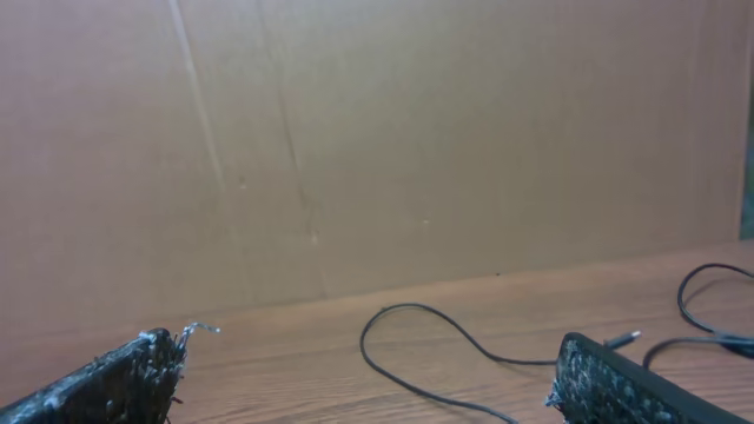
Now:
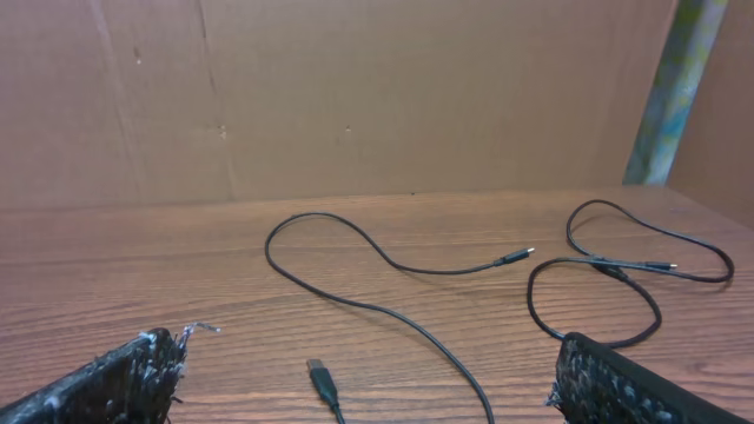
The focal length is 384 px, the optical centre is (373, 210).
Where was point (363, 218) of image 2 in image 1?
[451, 306]
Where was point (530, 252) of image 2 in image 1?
[636, 336]
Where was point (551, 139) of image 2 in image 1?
[639, 203]
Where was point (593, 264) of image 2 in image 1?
[721, 343]
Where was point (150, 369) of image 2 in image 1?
on the gripper
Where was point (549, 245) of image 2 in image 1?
[661, 322]
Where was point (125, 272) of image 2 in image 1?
[240, 376]
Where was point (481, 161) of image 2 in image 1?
[565, 235]
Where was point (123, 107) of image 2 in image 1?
[232, 225]
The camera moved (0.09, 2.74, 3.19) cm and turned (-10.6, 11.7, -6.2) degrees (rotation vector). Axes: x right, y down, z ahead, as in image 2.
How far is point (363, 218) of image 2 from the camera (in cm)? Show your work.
Same point in image 1: (451, 306)
Lens distortion: small
With the camera's turn undone = (451, 306) rotated by (10.6, -11.7, 6.2) degrees = (364, 235)
Disparity in y = 235 - 218 = 17 px
Pixels from centre = 235 - 210 = 25 px
Depth = (focal length * move down - pixels from centre * move ahead) / disparity = (384 * 2.74 - 25 * 3.19) / 17 = (1052.16 - 79.75) / 17 = 972.41 / 17 = 57.2 cm
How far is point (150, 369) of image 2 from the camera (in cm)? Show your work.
Same point in image 1: it moves with the camera, so can't triangulate
Depth ≈ 7.9 cm
